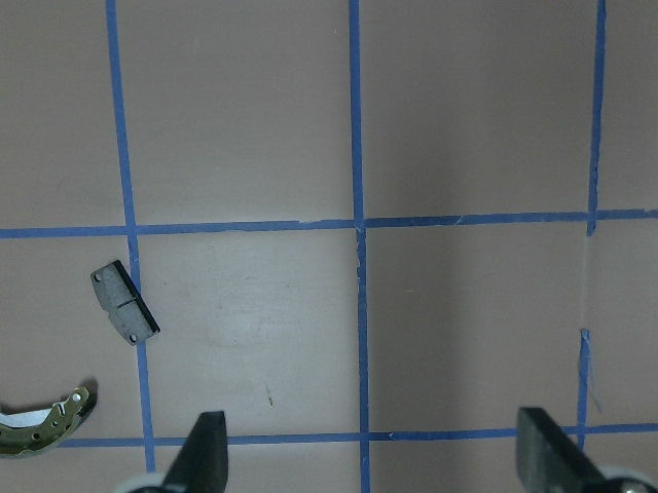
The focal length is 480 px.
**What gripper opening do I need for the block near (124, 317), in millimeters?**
40 mm.

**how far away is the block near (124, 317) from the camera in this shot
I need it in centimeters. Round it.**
51 cm.

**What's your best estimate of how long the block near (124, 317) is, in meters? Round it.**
0.09 m.

